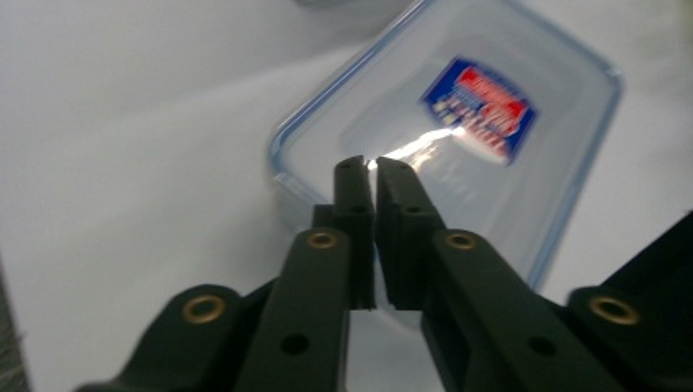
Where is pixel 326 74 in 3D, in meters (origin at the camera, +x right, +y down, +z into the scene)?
(-0.014, -0.085, 0.247)

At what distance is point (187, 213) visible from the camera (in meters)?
0.188

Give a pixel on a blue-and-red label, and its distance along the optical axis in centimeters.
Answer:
[482, 106], 16.8 centimeters

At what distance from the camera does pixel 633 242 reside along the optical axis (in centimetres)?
24.8

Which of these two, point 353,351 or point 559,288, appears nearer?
point 353,351

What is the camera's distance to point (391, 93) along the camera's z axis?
16.0 cm

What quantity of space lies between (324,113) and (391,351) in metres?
0.124

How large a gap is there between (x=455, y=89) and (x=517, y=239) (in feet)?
0.247

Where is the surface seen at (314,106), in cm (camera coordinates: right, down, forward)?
(-1.3, -3.8, 14.9)

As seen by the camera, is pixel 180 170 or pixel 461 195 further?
pixel 180 170

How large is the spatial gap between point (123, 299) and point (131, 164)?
0.072 meters

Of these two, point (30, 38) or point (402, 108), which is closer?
point (402, 108)

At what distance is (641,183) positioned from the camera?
0.273m

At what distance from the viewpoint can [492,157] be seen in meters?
0.158

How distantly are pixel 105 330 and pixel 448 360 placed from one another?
0.524ft

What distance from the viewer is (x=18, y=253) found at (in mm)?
164

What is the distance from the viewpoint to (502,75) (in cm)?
18.1

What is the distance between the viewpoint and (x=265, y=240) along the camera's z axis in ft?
0.629
